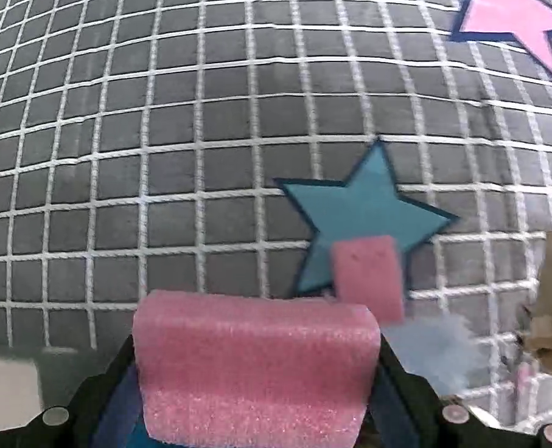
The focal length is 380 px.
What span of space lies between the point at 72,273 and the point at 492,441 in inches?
8.35

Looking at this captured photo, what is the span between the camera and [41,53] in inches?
9.39

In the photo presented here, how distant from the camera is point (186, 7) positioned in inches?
10.27

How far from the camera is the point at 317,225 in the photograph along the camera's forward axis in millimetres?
217

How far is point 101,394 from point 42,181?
0.600 ft

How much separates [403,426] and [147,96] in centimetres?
23.8

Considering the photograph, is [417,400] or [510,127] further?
[510,127]

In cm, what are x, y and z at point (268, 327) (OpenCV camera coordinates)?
(-0.2, 2.8, 9.8)

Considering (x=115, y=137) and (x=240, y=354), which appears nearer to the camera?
(x=240, y=354)

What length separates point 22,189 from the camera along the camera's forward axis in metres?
0.20

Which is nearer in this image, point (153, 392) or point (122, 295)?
point (153, 392)

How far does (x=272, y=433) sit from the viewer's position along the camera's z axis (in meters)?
0.10

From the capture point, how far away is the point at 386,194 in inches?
8.89

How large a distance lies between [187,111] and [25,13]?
0.22m

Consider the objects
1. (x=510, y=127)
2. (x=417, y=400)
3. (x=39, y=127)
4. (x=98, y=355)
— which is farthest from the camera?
(x=510, y=127)

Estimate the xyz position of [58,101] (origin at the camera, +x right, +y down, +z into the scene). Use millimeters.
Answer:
(-154, -90, 226)

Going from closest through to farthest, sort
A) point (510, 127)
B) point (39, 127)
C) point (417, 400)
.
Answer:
point (417, 400) → point (39, 127) → point (510, 127)

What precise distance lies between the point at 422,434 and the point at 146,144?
0.21 m

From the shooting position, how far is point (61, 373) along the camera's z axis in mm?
173

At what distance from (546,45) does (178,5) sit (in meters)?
0.36

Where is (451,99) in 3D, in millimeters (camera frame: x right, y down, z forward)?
(137, -98, 257)

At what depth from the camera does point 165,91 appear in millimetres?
236

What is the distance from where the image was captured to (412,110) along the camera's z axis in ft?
0.81
